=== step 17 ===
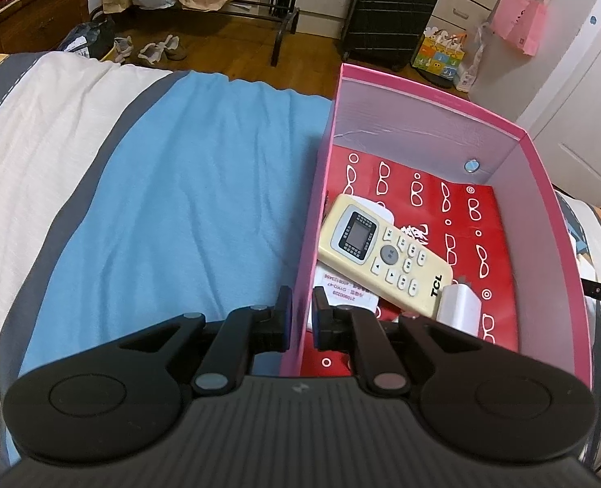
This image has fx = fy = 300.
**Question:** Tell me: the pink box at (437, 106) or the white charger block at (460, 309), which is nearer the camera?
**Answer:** The white charger block

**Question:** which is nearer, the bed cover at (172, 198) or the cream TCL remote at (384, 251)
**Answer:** The cream TCL remote

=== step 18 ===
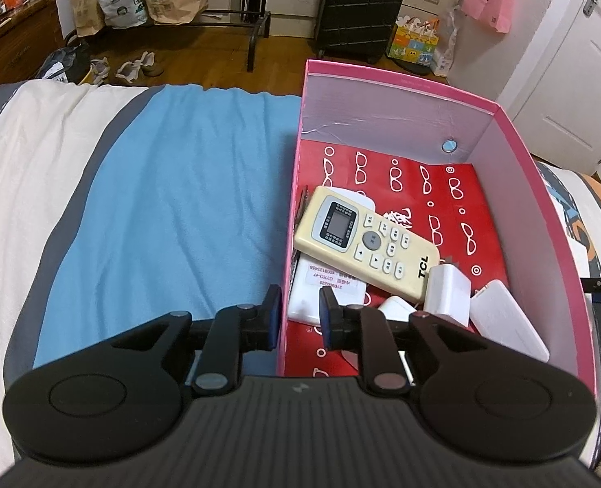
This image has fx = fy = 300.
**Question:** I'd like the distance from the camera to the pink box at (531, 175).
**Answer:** 20.5 cm

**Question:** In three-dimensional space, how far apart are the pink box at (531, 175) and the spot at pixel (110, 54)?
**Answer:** 167.1 cm

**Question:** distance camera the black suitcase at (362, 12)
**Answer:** 104.5 cm

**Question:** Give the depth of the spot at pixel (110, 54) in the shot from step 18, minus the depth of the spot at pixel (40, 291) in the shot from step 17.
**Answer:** 87.9 cm

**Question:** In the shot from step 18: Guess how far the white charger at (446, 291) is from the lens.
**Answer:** 20.0 cm

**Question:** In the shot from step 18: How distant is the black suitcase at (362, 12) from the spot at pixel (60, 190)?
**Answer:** 136.5 cm

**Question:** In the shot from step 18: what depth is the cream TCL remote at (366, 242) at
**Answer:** 22.2 cm

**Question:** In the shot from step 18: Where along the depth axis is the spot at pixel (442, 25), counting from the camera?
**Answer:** 119.4 cm

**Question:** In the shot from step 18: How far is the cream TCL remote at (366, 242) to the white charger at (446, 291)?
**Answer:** 7.0 cm

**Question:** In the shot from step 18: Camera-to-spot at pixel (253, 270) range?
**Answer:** 24.3 cm

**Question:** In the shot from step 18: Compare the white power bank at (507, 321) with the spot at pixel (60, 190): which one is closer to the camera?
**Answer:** The white power bank at (507, 321)

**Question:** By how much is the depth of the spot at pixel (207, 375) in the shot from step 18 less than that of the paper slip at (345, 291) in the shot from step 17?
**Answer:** 15.1 cm

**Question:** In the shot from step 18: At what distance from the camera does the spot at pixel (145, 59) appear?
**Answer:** 98.8 cm

